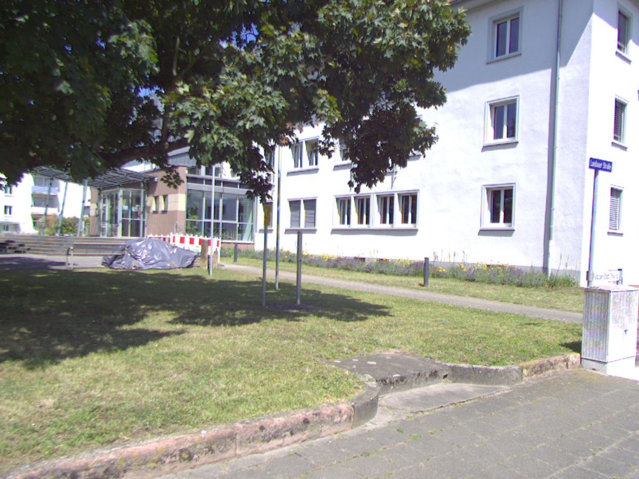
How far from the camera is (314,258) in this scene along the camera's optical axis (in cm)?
2453

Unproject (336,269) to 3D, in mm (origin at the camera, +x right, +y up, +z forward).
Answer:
(707, -1217, 22371)

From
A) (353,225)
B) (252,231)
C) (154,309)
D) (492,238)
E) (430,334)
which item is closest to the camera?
(430,334)

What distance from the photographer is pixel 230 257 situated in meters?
27.6

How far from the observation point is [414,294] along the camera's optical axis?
13892 millimetres

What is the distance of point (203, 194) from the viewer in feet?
97.3

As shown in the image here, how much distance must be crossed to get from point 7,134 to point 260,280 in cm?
1051

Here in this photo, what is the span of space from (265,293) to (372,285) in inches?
170

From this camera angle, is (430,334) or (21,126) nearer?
(21,126)

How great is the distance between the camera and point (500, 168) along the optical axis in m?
19.4

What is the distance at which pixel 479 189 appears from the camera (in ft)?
66.0

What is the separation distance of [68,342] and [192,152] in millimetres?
2509

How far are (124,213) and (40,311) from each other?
2636 centimetres

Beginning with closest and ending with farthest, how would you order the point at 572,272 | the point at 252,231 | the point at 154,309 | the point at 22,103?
1. the point at 22,103
2. the point at 154,309
3. the point at 572,272
4. the point at 252,231

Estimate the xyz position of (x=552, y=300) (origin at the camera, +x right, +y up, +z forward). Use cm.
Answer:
(596, -152, 1352)

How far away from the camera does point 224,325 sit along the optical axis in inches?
285

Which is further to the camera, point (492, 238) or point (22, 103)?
point (492, 238)

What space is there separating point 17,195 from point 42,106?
266ft

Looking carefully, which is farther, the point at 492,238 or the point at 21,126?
the point at 492,238

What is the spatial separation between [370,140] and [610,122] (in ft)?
42.2

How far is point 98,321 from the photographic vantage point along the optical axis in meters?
7.80

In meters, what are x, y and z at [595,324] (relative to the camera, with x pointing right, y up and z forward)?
(3.31, -0.99, 6.36)

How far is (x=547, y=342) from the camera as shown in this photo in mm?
6787
